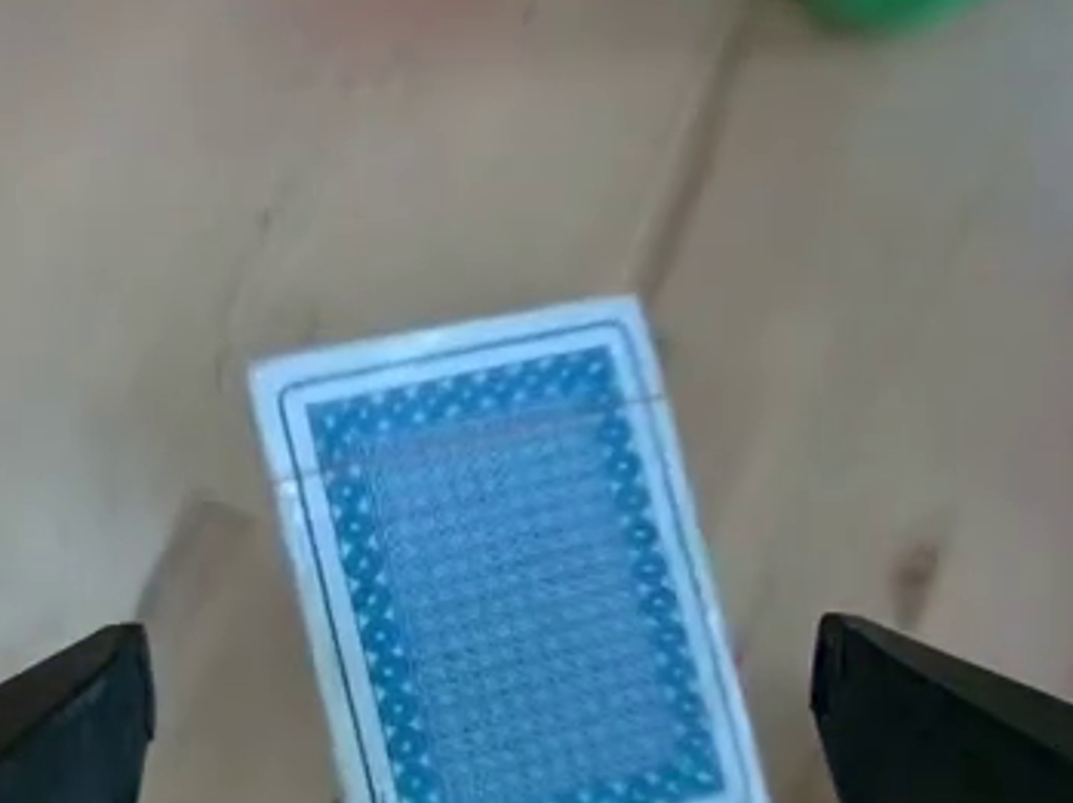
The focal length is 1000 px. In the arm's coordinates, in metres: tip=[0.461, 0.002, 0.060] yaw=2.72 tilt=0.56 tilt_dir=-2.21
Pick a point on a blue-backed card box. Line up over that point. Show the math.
Blue-backed card box: at (508, 619)
Spot straight below the gripper: (436, 678)
Error right in the picture: about 0.011 m
Error up in the picture: about 0.009 m
Picture right, in the arm's axes = (cos(yaw), sin(yaw)) = (cos(2.72), sin(2.72)) = (-0.912, 0.409)
Picture up, in the arm's axes = (-sin(yaw), cos(yaw)) = (-0.409, -0.912)
Move = error right * picture right + error up * picture up = 0.011 * (-0.912, 0.409) + 0.009 * (-0.409, -0.912) = (-0.014, -0.004) m
New position = tip + move = (0.461, 0.002) + (-0.014, -0.004) = (0.447, -0.002) m
Distance to move = sqrt((-0.014)^2 + (-0.004)^2) = 0.015 m
Already lined up (within 0.02 m)? 0.015 < 0.02, so yes
